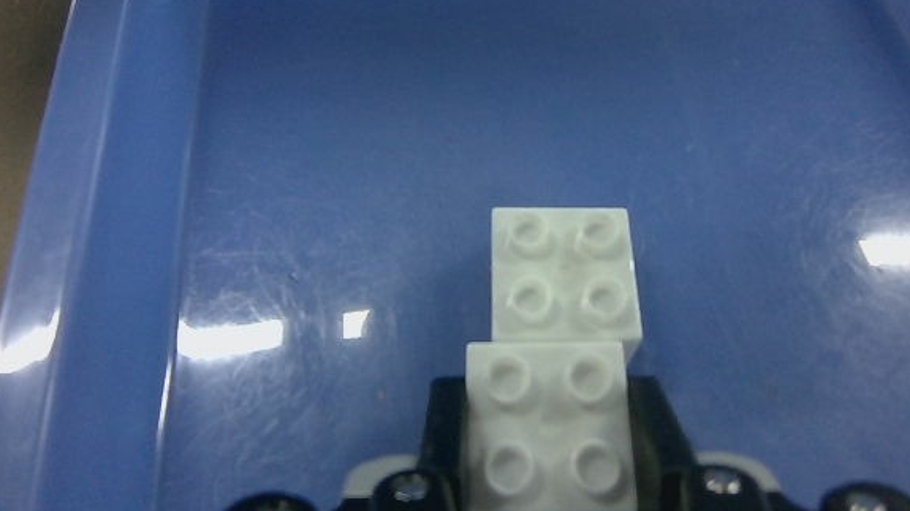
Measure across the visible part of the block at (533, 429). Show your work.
Physical size ≈ 3.1 cm
Endpoints: (467, 429), (629, 429)
Size in the image = 629 - 467 = 162 px
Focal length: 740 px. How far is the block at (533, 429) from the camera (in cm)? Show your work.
Distance = focal length · physical size / size in the image = 740 · 3.1 / 162 = 14.2 cm
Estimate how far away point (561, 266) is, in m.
0.165
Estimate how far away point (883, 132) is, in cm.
21.3
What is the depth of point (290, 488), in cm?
15.7
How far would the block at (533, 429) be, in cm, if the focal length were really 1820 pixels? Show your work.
Distance = focal length · physical size / size in the image = 1820 · 3.1 / 162 = 34.8 cm
